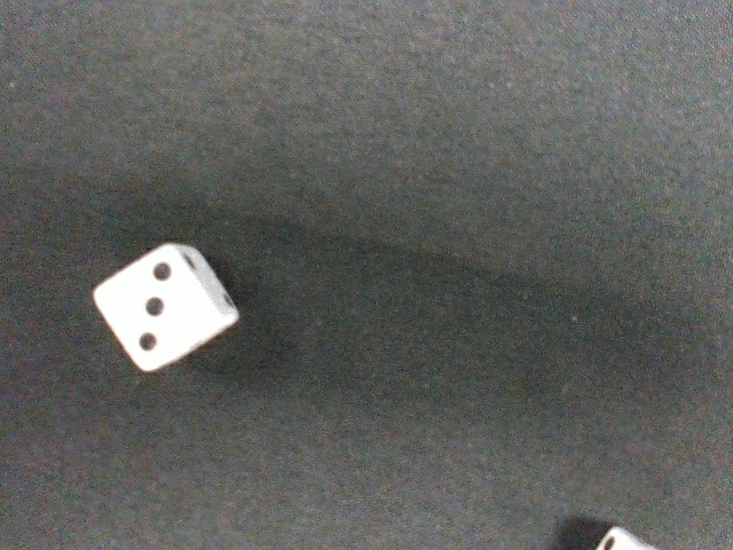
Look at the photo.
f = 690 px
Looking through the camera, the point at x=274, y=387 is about 12.9 centimeters away.
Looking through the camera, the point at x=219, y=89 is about 12.9 centimeters away.
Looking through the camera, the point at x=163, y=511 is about 13.0 centimeters away.
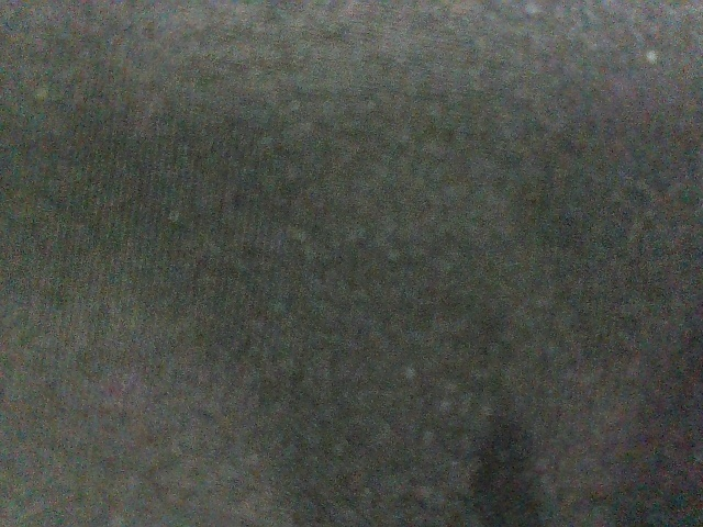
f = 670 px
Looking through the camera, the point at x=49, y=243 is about 5.2 centimeters away.
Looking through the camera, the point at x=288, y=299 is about 5.2 centimeters away.
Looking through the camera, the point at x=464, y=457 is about 5.2 centimeters away.
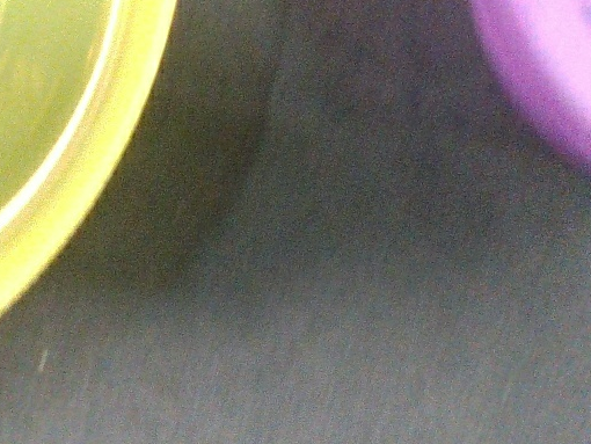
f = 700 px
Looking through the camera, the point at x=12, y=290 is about 12.0 centimeters away.
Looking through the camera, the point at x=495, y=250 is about 14.0 centimeters away.
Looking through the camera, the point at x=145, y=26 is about 12.3 centimeters away.
